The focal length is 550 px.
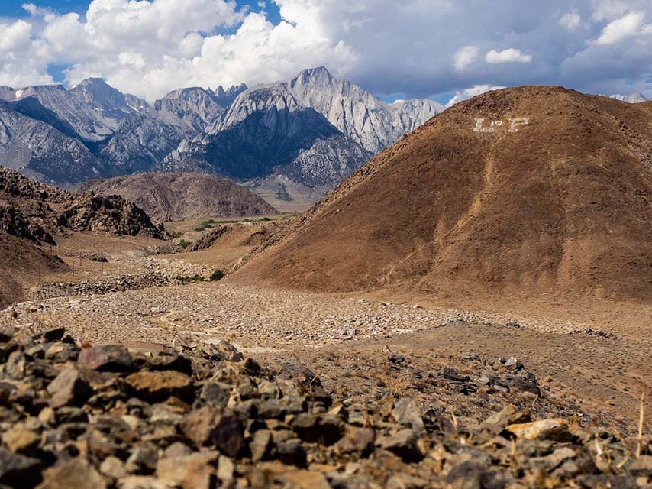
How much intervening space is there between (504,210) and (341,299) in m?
16.1

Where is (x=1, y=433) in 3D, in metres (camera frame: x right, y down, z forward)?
(-3.43, 1.99, 5.69)

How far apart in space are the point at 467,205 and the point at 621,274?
12693mm

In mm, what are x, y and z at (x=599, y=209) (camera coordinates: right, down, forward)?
(20449, -2628, 42289)

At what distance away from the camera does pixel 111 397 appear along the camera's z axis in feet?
23.1

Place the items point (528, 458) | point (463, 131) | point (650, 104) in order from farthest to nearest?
point (650, 104), point (463, 131), point (528, 458)

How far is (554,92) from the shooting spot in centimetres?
5440

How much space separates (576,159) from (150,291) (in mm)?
35384

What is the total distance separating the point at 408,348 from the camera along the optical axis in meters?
20.1

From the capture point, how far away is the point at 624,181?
1759 inches

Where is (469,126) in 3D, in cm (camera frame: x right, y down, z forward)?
(1369, -1129, 5309)

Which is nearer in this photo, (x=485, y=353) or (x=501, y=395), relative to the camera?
(x=501, y=395)

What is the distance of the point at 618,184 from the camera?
44270 millimetres

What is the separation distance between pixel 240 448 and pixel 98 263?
59.3 metres

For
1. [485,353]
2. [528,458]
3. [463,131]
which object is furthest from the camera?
[463,131]

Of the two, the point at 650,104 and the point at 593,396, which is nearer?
the point at 593,396

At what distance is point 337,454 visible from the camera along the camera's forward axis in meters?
7.12

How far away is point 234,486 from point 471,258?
36.7 meters

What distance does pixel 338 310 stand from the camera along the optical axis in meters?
32.2

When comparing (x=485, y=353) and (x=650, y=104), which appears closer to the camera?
(x=485, y=353)

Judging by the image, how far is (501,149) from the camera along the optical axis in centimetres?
4985

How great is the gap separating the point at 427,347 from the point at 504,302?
1747 cm

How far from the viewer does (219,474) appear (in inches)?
225
